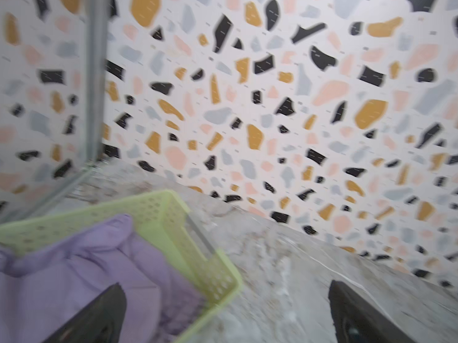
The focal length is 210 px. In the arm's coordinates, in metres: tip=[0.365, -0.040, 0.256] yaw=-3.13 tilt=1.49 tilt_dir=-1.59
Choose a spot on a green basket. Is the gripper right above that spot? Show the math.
Green basket: at (160, 209)
Where the gripper would land: below the image
Offset right in the image ≈ -0.052 m
Offset up in the image ≈ 0.256 m
Image right, in the arm's axes = (cos(yaw), sin(yaw)) = (cos(-3.13), sin(-3.13)) = (-1.000, -0.012)
Image up, in the arm's axes = (-sin(yaw), cos(yaw)) = (0.012, -1.000)
Move = offset right · image right + offset up · image up = -0.052 · (-1.000, -0.012) + 0.256 · (0.012, -1.000) = (0.055, -0.255) m
Target = tip + move = (0.365, -0.040) + (0.055, -0.255) = (0.420, -0.295) m
Length of the move = √(0.055² + (-0.255)²) = 0.261 m
Lined up (within 0.02 m)? 0.261 ≥ 0.02, so no
